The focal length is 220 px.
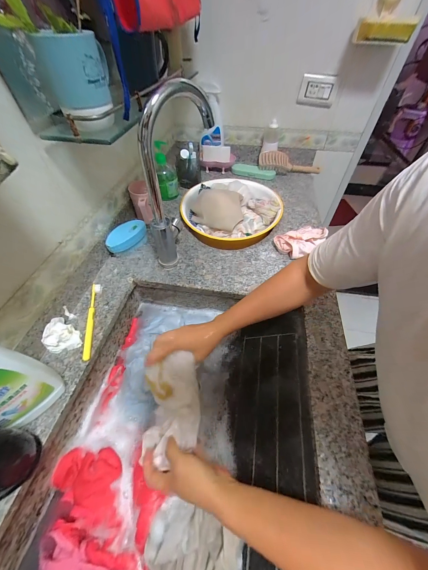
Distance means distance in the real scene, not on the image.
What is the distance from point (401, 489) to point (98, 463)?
507 mm

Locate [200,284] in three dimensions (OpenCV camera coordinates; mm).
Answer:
(-32, -2, 518)

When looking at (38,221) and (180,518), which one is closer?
(180,518)

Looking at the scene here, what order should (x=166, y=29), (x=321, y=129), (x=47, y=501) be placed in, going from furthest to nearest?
(x=321, y=129) → (x=166, y=29) → (x=47, y=501)

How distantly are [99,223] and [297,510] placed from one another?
0.609 metres

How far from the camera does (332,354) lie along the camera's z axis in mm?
408

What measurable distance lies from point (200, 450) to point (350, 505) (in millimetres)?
235

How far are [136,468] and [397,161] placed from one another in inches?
110.85

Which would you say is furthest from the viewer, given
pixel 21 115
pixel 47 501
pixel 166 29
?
pixel 166 29

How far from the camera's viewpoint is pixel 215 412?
44.4 centimetres

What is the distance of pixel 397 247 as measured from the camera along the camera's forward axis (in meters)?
0.220

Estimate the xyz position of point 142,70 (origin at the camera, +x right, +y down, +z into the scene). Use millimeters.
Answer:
(-142, -430, 445)

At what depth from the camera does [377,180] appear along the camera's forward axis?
6.644 ft

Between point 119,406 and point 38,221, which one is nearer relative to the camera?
point 38,221

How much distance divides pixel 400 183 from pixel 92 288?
553 mm

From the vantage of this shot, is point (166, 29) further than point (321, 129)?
No

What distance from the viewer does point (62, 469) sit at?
1.204 ft

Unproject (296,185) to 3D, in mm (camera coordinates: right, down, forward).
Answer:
(304, -368, 810)

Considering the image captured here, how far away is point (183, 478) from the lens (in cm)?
29.0

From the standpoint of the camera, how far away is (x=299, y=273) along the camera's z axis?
39.2 centimetres

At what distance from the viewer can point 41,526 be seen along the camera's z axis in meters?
0.349

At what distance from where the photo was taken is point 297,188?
79.2 cm

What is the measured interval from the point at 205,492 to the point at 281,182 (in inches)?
34.63
